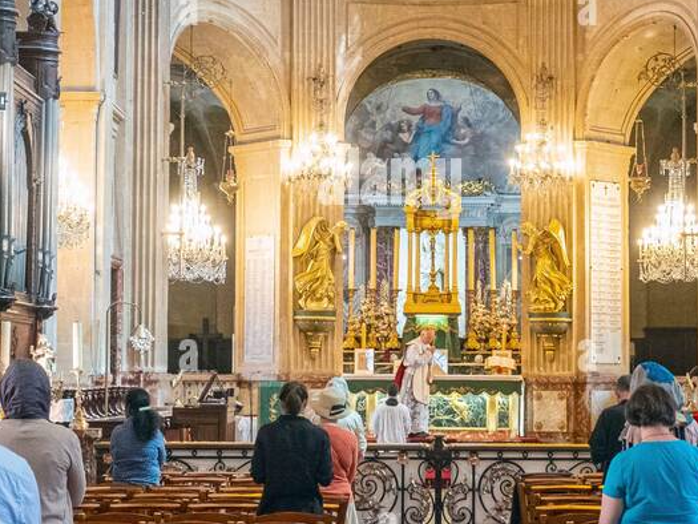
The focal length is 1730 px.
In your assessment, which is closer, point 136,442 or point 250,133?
point 136,442

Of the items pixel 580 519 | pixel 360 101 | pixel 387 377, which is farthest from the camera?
pixel 360 101

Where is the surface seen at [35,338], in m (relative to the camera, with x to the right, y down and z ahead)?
(-3.61, 0.88, 19.99)

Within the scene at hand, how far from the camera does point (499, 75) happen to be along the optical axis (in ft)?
115

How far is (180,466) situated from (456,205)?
1406 centimetres

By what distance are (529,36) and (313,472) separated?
22088 millimetres

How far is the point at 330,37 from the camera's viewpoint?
31.9m

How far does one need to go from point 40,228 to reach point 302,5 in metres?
13.2

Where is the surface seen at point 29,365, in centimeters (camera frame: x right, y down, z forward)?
(-134, 43, 730)

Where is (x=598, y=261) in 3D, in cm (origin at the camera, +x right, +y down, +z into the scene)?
(459, -1, 3165)

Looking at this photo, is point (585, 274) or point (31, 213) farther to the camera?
point (585, 274)

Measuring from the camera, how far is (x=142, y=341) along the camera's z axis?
26.8 metres

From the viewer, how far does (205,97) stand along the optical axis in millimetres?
39680

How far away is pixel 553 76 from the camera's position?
3164 cm

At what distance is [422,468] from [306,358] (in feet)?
44.2

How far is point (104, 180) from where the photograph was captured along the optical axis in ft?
82.4

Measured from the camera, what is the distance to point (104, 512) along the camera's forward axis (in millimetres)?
11699

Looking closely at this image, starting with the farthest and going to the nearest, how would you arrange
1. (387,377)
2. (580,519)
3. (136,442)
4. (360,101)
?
1. (360,101)
2. (387,377)
3. (136,442)
4. (580,519)

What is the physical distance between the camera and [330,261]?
3117 cm

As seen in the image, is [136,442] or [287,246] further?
[287,246]

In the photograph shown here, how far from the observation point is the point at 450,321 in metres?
33.2

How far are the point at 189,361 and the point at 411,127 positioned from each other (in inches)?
293

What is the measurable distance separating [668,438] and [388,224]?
32472 millimetres
